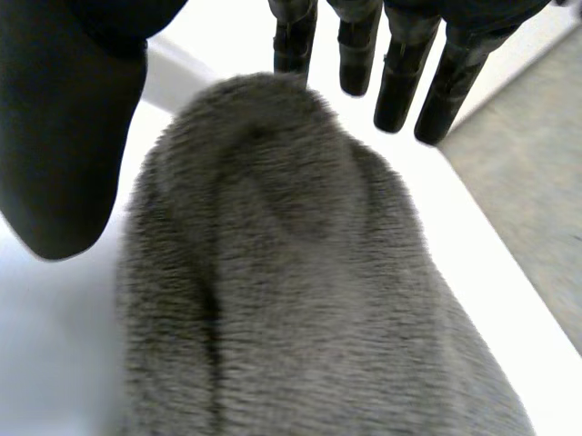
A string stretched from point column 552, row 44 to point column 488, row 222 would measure 38.8 cm.
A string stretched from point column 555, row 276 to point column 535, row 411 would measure 35.2 cm.
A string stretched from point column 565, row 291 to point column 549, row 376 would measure 23.6 cm.
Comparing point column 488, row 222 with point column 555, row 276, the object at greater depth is point column 488, row 222.
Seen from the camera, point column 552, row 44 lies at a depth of 72.1 cm.
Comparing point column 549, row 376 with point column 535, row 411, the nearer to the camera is point column 535, row 411.
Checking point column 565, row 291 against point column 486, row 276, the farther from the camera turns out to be point column 565, row 291.
